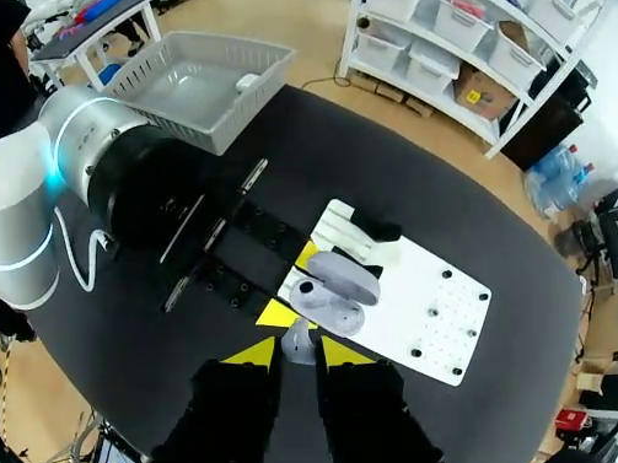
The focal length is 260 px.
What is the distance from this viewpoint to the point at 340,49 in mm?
1692

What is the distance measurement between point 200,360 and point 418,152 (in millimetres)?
469

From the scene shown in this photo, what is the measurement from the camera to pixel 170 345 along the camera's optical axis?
11.06 inches

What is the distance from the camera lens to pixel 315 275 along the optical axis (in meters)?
0.155

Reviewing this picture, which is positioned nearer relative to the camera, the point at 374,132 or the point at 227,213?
the point at 227,213

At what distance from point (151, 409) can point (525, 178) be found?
88.33 inches

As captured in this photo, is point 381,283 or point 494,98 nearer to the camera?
point 381,283

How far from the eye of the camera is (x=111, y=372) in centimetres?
25.2

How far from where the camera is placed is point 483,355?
0.987 ft

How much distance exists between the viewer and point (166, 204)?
0.133 metres

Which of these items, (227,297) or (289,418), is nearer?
(227,297)

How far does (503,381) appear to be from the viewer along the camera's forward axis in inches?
11.21

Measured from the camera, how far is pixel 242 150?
39.2cm

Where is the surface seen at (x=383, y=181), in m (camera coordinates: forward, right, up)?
(0.390, 0.116, 0.079)

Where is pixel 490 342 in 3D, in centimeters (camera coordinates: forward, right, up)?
(30.9, 28.8, -17.0)

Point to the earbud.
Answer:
[296, 339]

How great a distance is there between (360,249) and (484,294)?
213mm

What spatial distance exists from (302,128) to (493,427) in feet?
2.015
